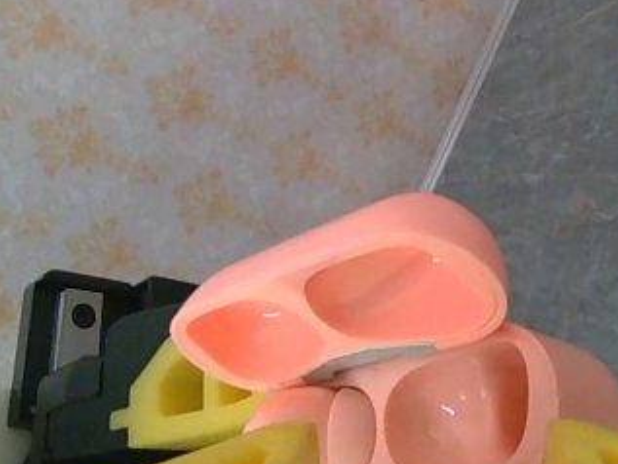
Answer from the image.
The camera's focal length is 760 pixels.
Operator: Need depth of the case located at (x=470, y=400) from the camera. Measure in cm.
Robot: 10.7 centimeters.
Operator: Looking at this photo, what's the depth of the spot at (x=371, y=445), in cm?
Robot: 11.6 centimeters.
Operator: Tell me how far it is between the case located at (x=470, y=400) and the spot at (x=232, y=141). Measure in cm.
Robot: 59.9 centimeters.
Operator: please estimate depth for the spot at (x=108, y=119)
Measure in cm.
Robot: 64.1 centimeters.
